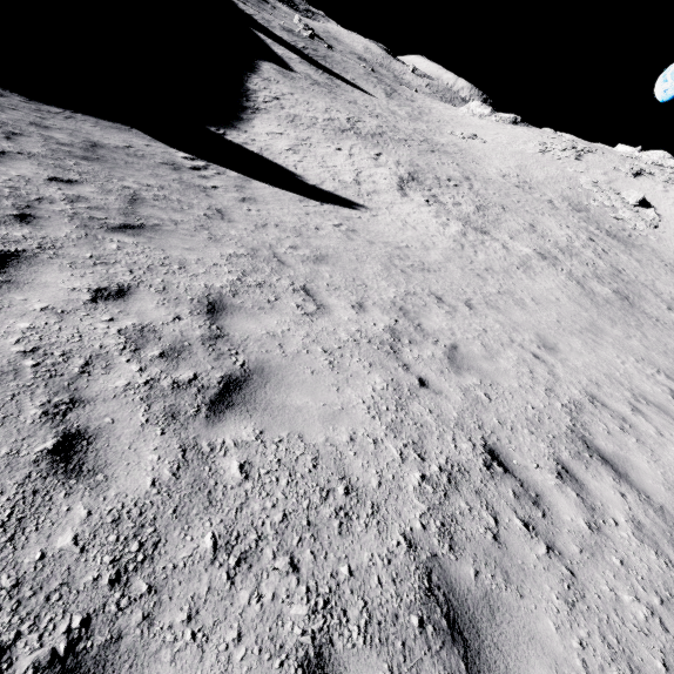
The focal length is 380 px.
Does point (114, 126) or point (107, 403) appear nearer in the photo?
point (107, 403)

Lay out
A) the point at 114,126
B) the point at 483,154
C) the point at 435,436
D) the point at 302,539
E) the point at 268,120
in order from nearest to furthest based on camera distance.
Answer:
the point at 302,539
the point at 435,436
the point at 114,126
the point at 268,120
the point at 483,154

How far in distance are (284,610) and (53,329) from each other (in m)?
3.01

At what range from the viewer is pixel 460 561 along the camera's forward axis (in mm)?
2927

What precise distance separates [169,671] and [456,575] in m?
1.94

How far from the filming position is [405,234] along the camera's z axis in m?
15.2

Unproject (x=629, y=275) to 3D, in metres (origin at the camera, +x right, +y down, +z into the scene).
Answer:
(16.51, -3.49, 20.53)

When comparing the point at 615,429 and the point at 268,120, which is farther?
the point at 268,120

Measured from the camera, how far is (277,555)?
7.97 feet

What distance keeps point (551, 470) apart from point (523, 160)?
50301 millimetres

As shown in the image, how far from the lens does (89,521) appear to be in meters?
2.17

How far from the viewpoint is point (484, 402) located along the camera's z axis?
18.2 feet

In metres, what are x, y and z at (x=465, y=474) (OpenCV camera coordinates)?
(1.33, 1.42, 3.89)

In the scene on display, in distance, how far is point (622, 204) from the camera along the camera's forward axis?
3691cm

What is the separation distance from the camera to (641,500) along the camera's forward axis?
4.70 metres

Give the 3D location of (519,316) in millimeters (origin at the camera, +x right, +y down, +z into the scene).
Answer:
(5267, -604, 10642)

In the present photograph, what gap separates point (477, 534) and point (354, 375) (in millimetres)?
2220

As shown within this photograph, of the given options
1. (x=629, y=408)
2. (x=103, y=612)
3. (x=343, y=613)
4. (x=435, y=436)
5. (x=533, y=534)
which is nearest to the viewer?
(x=103, y=612)

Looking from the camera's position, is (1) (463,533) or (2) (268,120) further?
(2) (268,120)

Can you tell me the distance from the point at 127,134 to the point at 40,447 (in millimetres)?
13783

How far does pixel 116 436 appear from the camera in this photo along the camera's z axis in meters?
2.72

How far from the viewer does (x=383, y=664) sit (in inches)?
84.1

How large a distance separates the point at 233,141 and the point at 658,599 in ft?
67.4
